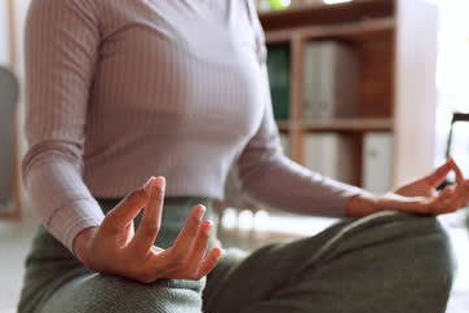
Q1. In three-dimensional space, how far apart are the spot at (218, 21) and the book on shelf @ (331, 80)? Answer in a sentence.
A1. The 3D distance between the spot at (218, 21) and the book on shelf @ (331, 80) comes to 208 centimeters.

Q2. Check whether the distance from the camera to the spot at (100, 132) is below 400 centimeters. Return a boolean.
A2. true

Q3. The book on shelf @ (331, 80) — depth? Answer in a sentence.
A3. From the viewpoint of this photo, the book on shelf @ (331, 80) is 428 centimeters away.

Q4. Depth order question: does the spot at (446, 71) come after the spot at (89, 168) going away from the camera? Return a boolean.
A4. true

Q5. Please tell me the depth of the spot at (218, 21) as seen from the camera. Answer in a sentence.
A5. In this image, the depth of the spot at (218, 21) is roughly 228 centimeters.

Q6. I'm wondering how far the spot at (89, 168) is from the spot at (446, 71). Answer in a sentence.
A6. The spot at (446, 71) and the spot at (89, 168) sit about 311 centimeters from each other.

